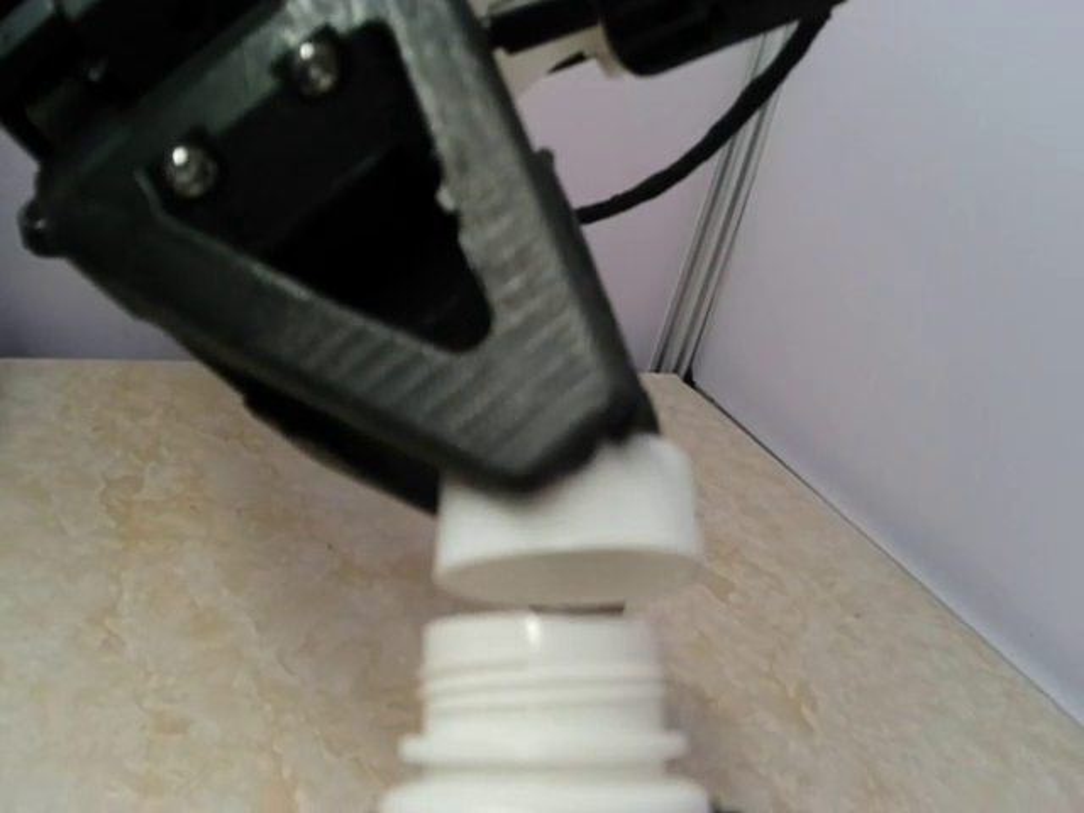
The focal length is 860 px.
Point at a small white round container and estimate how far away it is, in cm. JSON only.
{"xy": [544, 703], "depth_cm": 7.4}
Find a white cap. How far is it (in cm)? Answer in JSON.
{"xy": [612, 534], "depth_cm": 7.9}
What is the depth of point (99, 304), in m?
0.678
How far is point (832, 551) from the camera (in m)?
0.675
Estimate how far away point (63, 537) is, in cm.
46.4
